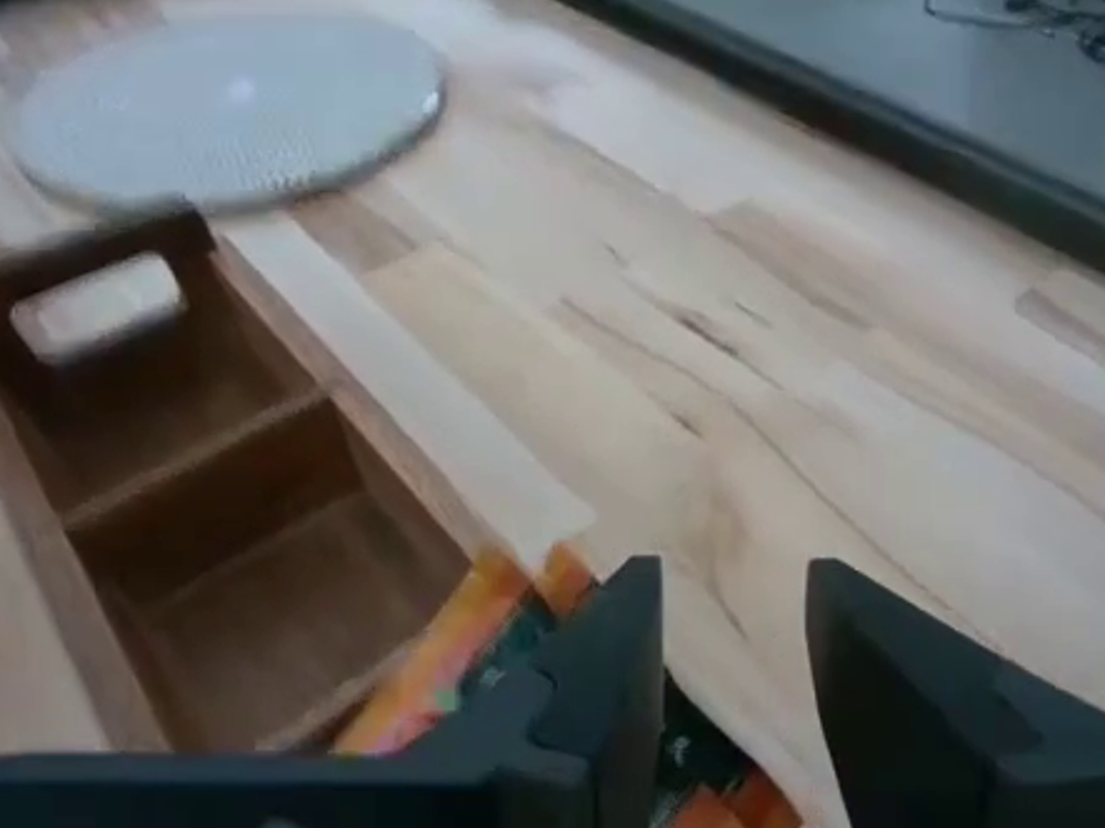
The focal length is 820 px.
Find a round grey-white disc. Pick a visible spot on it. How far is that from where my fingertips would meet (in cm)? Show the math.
Where the fingertips would meet: at (737, 584), depth ~ 10.9 cm
Round grey-white disc: at (236, 113), depth ~ 37.8 cm
Ahead = object depth - fingertip depth = 37.8 - 10.9 = 26.9 cm
Right of the fingertips ~ -20.8 cm
Down from the fingertips ~ -17.4 cm
Total distance = sqrt(ahead**2 + right**2 + down**2) = sqrt(26.9**2 + (-20.8)**2 + (-17.4)**2) = 38.2 cm
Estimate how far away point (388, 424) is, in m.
0.20
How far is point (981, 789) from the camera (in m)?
0.06
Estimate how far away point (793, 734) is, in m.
0.20
